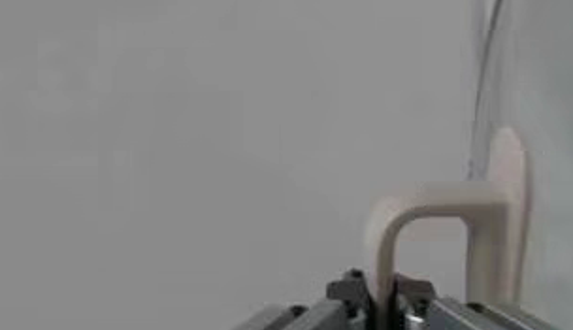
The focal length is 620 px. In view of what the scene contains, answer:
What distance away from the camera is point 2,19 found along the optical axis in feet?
1.845

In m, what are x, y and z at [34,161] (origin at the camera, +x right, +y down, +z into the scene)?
(-0.226, -0.004, 0.585)

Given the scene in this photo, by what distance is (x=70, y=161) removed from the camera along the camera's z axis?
1.917 ft

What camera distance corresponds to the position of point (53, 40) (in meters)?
0.564

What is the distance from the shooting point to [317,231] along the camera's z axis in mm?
592

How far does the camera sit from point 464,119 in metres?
0.568

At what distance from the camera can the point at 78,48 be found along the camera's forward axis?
56.5 cm

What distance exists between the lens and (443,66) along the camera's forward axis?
559 mm

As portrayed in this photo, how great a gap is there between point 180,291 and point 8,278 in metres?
0.159

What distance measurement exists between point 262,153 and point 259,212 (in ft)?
0.183

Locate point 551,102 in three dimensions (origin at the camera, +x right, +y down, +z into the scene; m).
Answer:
(0.183, -0.043, 0.409)

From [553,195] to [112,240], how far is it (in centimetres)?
39.4

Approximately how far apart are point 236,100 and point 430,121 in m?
0.181

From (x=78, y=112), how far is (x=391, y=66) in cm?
28.6

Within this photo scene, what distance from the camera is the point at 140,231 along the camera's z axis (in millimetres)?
595

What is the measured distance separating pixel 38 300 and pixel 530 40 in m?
0.496

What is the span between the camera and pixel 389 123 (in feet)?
1.871

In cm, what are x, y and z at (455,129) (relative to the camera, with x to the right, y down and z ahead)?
(15.9, -3.4, 57.0)
